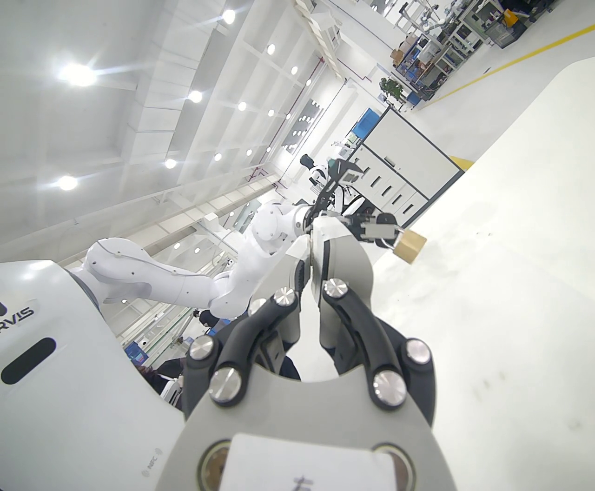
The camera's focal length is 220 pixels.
Tell me how far into the scene the spot at pixel (441, 342) sits, measured from the camera. Roughly is fine. Write numbers in words.
Answer: Two hundred seventy-six millimetres
The spot at pixel (95, 146) is how far from the spot at pixel (430, 177)? Roughly is fine. Write numbers in words.
Answer: Four thousand three hundred fifty-three millimetres
From where this photo was taken, how far away is the spot at pixel (503, 361)? Roughly is fine. Write numbers in words.
Answer: Two hundred two millimetres
Please report the distance between the lens and the spot at pixel (95, 146). Roughly is fine. Write numbers in words.
Answer: Two thousand eight hundred seventy millimetres
what is distance of the spot at pixel (430, 177) to the camera
Roughly is fine. Write numbers in words.
Answer: Two thousand two hundred seventy millimetres
please estimate depth for the spot at pixel (513, 310)
Roughly is fine. Write numbers in words.
Answer: Two hundred twenty-four millimetres
distance from the spot at pixel (513, 310) to the spot at pixel (455, 460)? Roughly is fine. Write numbers in words.
Answer: One hundred fifty-one millimetres
What's the distance from my viewpoint to the spot at pixel (455, 460)? Roughly is fine. Write numbers in words.
Answer: One hundred seventy-nine millimetres
